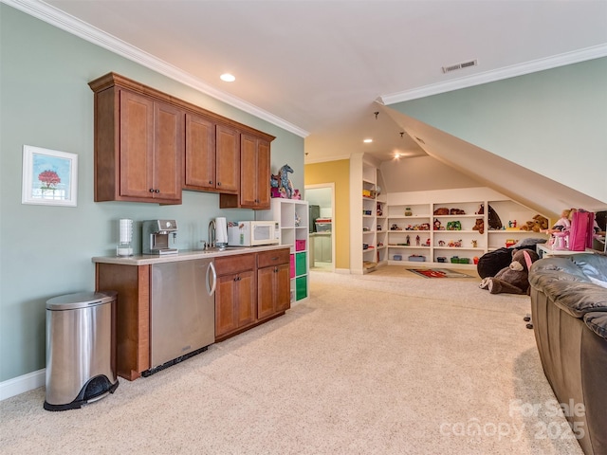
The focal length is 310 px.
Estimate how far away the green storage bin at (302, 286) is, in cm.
452.0
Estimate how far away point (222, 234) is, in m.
3.410
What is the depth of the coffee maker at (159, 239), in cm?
268.4
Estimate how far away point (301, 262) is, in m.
4.568
